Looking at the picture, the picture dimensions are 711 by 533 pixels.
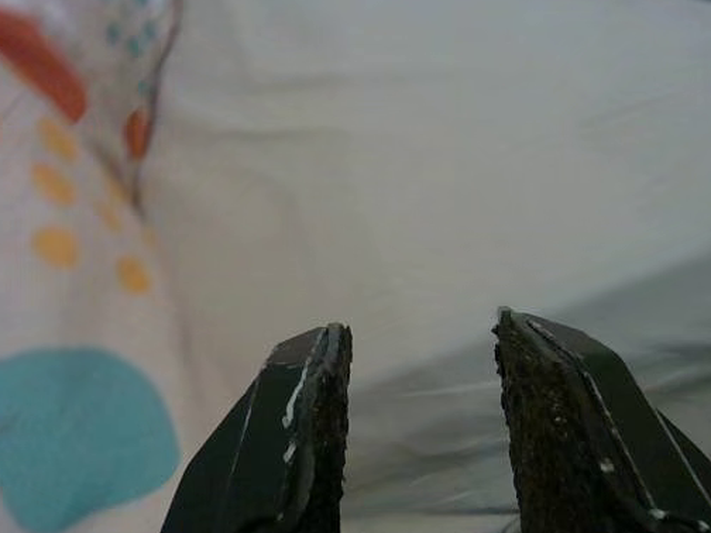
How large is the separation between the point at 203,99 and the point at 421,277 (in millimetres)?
216

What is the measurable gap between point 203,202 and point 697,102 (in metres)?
0.26

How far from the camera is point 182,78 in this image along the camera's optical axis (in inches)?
16.00

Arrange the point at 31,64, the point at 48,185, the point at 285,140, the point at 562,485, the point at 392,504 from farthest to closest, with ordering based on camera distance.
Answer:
the point at 285,140 → the point at 392,504 → the point at 31,64 → the point at 48,185 → the point at 562,485

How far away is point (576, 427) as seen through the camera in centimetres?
7.0

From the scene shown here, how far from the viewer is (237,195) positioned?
0.32 m

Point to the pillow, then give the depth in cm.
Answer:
(41, 227), 18.6 cm

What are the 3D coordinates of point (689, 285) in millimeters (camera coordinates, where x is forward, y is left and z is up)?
(229, -136, -8)

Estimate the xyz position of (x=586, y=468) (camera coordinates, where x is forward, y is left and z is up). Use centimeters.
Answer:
(6.7, -2.8, -2.4)

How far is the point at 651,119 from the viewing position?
0.854 ft

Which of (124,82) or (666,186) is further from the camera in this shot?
(124,82)

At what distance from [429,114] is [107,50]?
0.18 m

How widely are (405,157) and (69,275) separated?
0.563 feet

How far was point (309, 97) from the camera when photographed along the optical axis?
34.5cm

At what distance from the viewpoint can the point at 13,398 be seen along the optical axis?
0.16 meters

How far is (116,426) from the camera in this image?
165 mm

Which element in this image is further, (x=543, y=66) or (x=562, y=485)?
(x=543, y=66)

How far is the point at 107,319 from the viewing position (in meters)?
0.18
